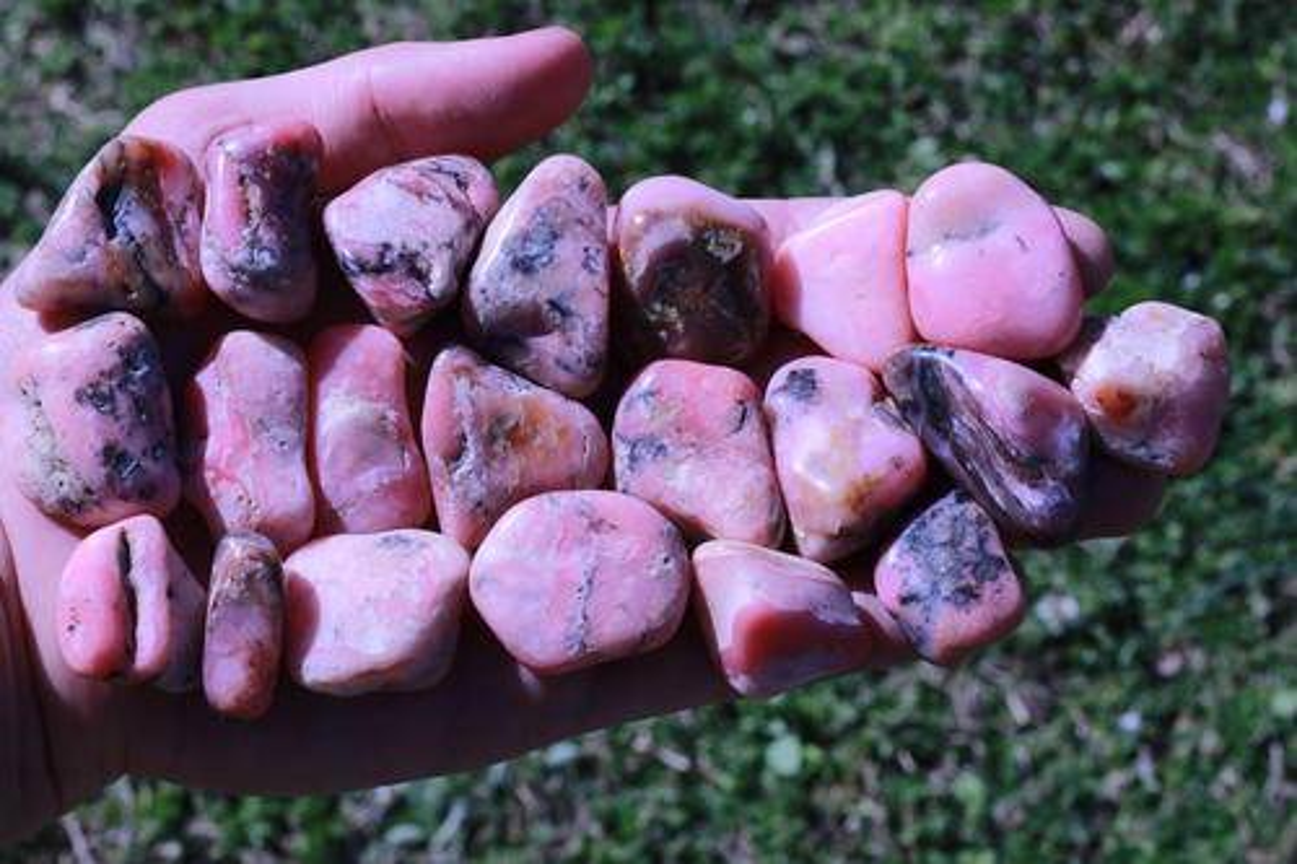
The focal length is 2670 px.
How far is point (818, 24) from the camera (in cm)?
55.4
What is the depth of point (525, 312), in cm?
40.0
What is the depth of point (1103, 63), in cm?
55.0
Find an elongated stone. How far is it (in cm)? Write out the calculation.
Location: (546, 278)
Opposite edges: (538, 382), (556, 156)
Apparent size = √((556 − 538)² + (382 − 156)²) = 227 px
Real size ≈ 3.4 cm
Distance = focal length × real size ÷ apparent size = 2670 × 3.4 ÷ 227 = 40.0 cm
